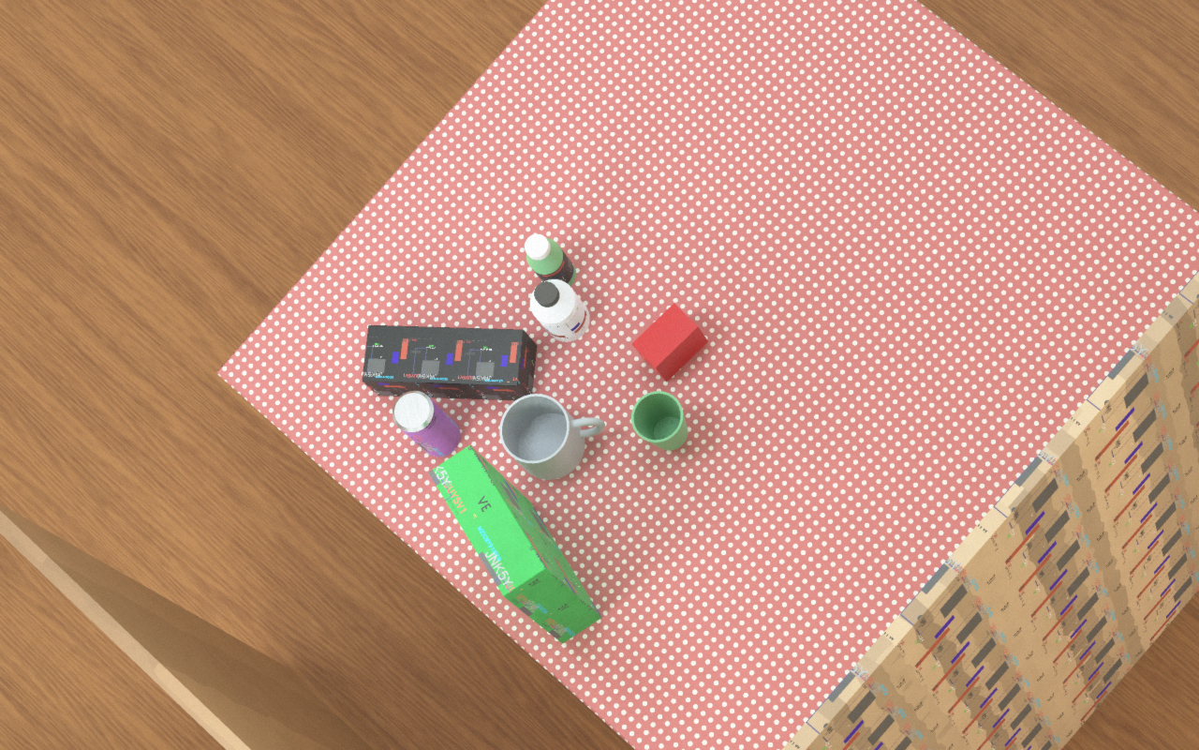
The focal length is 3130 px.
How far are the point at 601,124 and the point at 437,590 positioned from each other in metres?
1.108

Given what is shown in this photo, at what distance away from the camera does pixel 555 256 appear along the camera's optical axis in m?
3.917

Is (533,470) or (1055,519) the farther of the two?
(533,470)

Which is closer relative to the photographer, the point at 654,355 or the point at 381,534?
the point at 654,355

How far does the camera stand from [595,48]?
4083 millimetres

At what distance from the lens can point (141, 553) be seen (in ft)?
16.512

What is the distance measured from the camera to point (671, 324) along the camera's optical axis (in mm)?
3885

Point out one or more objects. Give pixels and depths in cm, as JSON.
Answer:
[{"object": "bottle", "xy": [549, 260], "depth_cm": 391.1}, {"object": "cup", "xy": [659, 420], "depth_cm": 392.2}]

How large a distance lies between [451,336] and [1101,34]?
145.3 cm

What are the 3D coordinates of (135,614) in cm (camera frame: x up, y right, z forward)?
(-30.3, -58.8, 396.7)

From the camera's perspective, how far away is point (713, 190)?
399.3 centimetres

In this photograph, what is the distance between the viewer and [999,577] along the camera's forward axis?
141.24 inches

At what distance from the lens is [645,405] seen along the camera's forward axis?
3871mm

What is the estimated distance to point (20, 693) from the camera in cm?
501.5

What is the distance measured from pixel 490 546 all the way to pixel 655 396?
352 mm

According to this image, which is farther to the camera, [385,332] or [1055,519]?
[385,332]

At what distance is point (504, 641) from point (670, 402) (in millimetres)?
1082

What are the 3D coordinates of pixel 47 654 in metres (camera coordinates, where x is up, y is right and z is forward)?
(-0.448, -0.886, 5.022)
